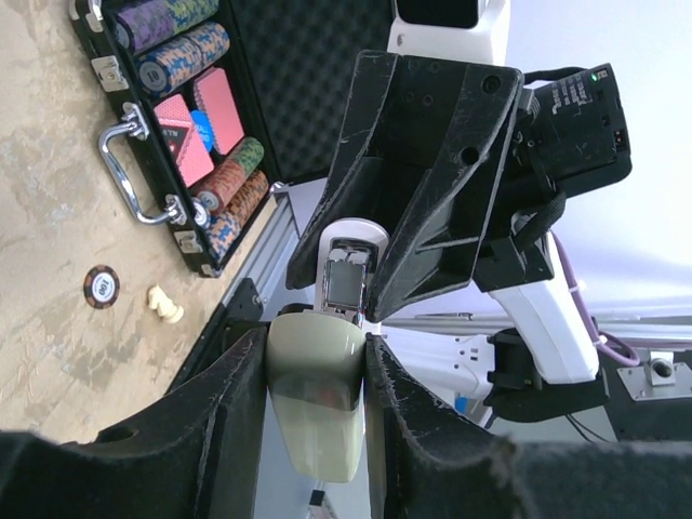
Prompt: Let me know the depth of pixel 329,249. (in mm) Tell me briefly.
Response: The z-distance from the camera to pixel 329,249 is 181 mm.

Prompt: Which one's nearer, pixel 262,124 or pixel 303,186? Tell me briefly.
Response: Comparing pixel 262,124 and pixel 303,186, the smaller distance from the camera belongs to pixel 262,124.

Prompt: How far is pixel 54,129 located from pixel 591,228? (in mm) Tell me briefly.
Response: Straight-line distance, pixel 54,129 to pixel 591,228: 742 mm.

